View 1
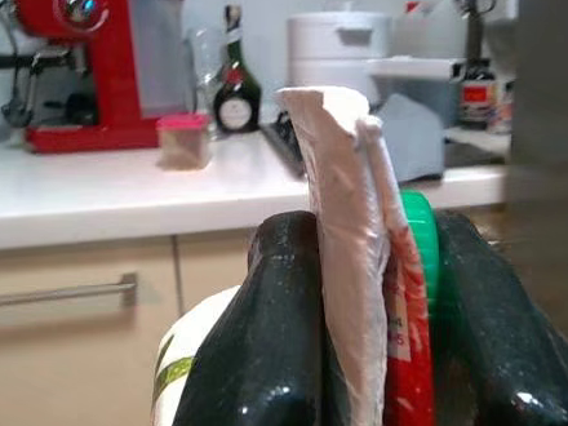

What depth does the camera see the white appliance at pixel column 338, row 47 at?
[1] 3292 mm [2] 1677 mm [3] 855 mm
3
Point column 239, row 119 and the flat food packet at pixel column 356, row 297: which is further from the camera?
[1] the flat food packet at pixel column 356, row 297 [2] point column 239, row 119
2
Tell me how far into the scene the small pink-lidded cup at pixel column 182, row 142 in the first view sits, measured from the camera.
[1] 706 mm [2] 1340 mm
1
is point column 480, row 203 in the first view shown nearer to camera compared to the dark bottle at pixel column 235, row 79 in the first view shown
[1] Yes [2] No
1
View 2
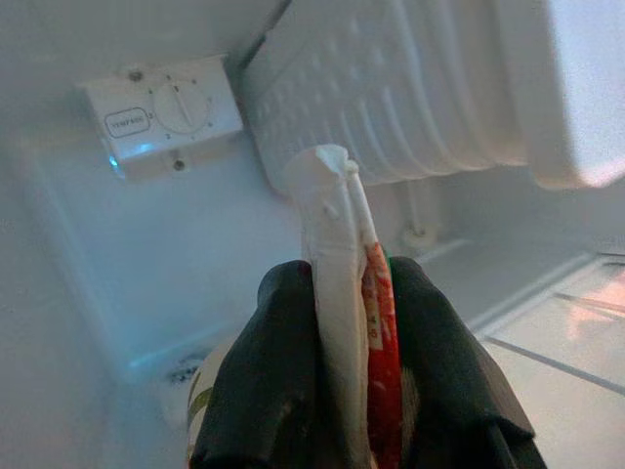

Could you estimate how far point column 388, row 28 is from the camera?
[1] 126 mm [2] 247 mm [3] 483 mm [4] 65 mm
1
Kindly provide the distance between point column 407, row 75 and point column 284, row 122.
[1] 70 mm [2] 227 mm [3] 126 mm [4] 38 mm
3
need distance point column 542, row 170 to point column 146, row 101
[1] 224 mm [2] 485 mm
1
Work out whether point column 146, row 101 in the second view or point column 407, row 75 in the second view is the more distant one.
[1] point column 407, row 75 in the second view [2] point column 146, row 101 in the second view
2
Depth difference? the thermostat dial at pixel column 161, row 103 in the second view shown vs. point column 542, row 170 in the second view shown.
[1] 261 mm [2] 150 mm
2
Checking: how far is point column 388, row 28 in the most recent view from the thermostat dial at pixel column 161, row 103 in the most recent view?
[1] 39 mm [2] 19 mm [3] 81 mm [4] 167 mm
4
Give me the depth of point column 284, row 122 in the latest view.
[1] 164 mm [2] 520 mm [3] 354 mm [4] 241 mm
4
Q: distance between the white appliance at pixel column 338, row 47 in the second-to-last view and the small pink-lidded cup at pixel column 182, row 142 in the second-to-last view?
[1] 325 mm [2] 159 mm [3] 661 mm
1
